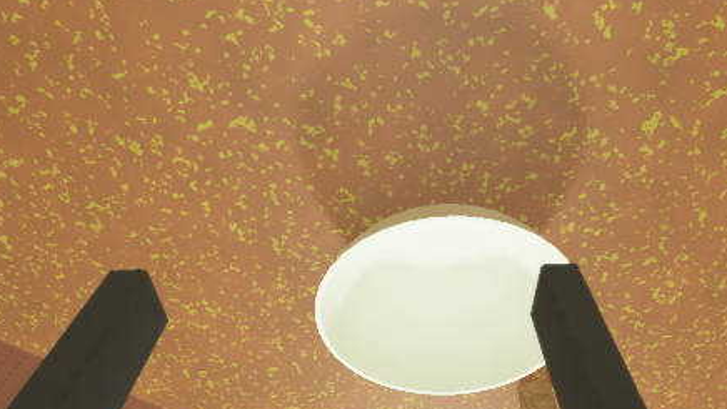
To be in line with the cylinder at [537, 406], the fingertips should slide 121 mm right.
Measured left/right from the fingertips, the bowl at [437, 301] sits 37 mm right.
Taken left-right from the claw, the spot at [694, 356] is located 249 mm right.
